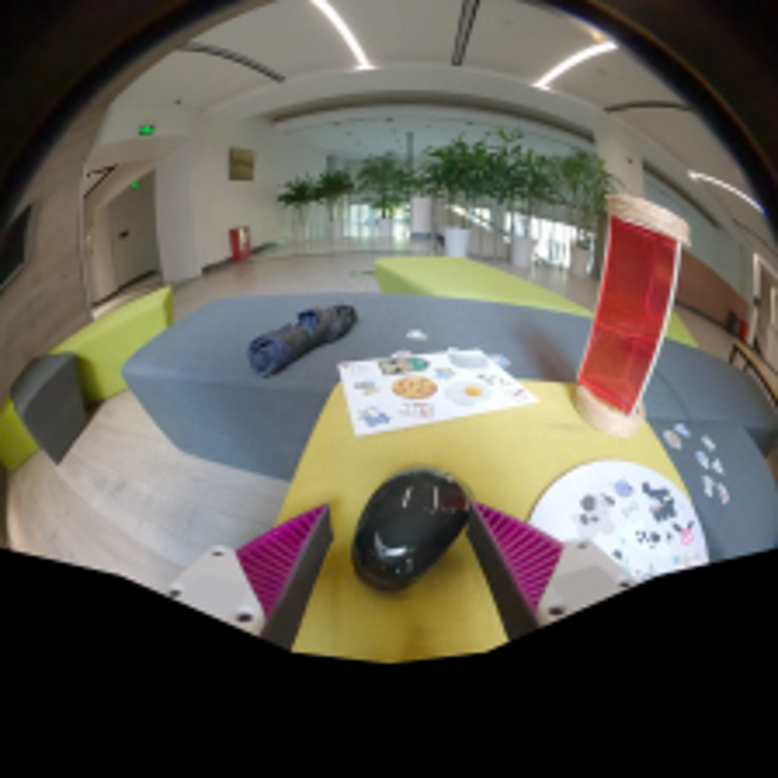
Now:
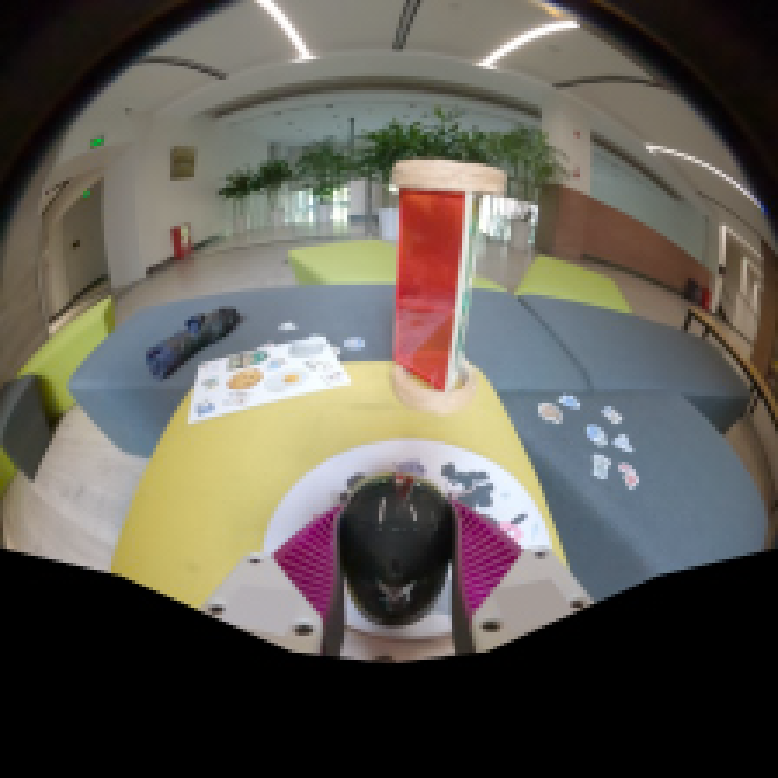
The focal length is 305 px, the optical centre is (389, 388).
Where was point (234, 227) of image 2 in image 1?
[293, 235]
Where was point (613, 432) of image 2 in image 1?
[711, 457]
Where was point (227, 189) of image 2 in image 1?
[286, 196]
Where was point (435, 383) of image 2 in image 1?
[624, 408]
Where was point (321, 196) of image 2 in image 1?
[383, 210]
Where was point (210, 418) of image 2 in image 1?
[388, 430]
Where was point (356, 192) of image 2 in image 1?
[418, 209]
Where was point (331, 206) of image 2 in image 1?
[392, 222]
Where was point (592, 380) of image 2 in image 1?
[688, 411]
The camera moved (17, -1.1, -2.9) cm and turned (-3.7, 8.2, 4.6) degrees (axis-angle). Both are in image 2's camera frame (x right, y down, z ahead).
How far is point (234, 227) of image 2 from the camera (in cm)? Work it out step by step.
Same point in image 1: (293, 235)
Lens distortion: too large to triangulate
Depth: about 517.8 cm
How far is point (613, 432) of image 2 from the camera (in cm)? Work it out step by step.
Same point in image 1: (711, 457)
Lens distortion: too large to triangulate
Depth: about 36.0 cm
